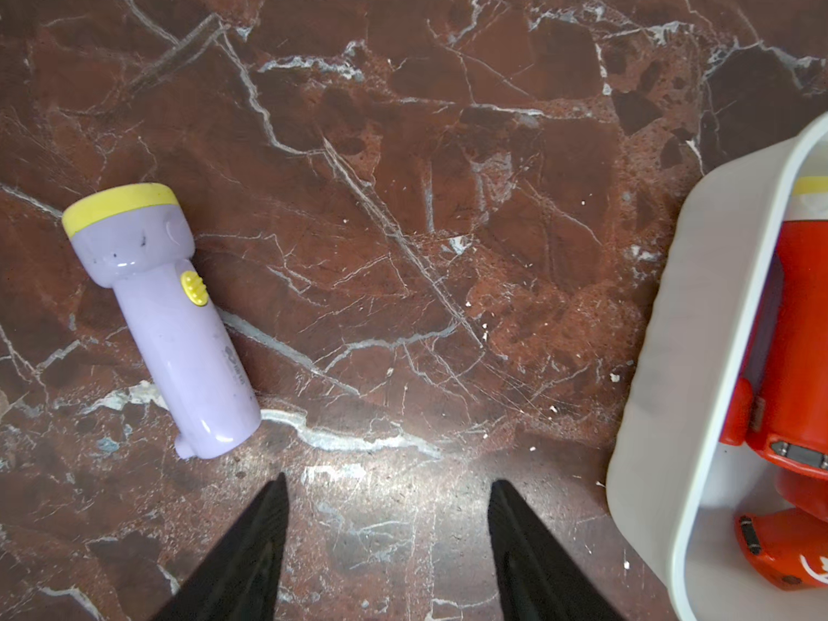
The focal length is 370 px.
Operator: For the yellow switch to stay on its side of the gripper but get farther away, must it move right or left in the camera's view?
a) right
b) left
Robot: b)
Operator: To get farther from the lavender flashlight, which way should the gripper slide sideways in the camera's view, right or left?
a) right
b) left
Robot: a)
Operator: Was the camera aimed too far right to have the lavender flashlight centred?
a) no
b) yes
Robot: b)
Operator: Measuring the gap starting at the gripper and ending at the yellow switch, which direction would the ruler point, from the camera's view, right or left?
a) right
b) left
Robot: b)
